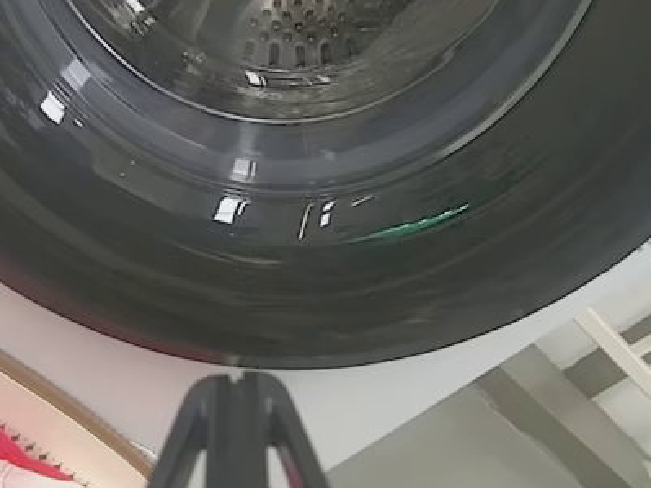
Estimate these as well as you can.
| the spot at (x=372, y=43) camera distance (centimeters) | 46 |
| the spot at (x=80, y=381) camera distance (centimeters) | 55 |
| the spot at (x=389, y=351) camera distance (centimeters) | 48 |
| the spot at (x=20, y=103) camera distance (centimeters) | 42 |
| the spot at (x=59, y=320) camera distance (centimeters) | 52 |
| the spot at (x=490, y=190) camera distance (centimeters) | 44 |
